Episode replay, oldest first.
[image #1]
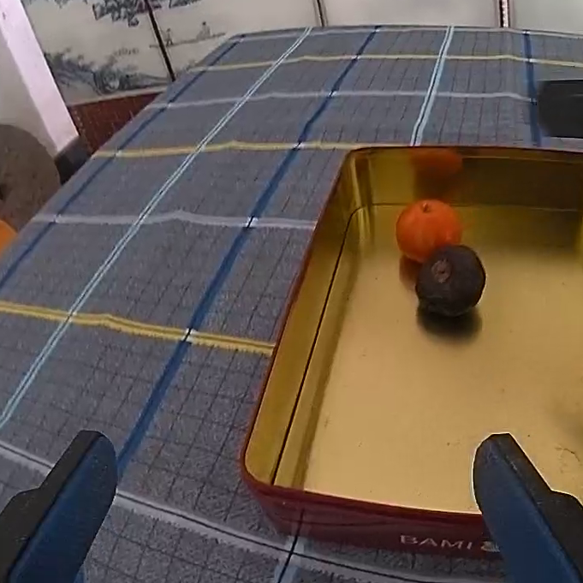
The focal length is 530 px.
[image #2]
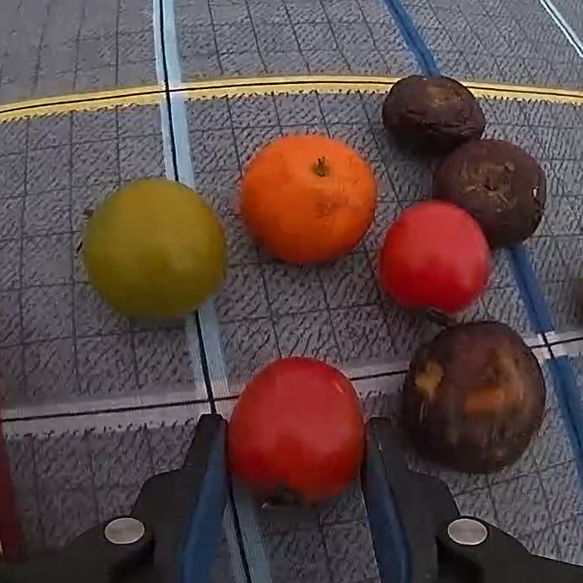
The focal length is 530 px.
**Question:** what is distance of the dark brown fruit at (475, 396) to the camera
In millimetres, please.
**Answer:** 118 millimeters

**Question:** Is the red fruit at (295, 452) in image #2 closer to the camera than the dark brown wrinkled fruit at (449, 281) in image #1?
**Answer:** yep

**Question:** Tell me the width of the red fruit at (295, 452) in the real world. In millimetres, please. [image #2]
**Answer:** 29 millimeters

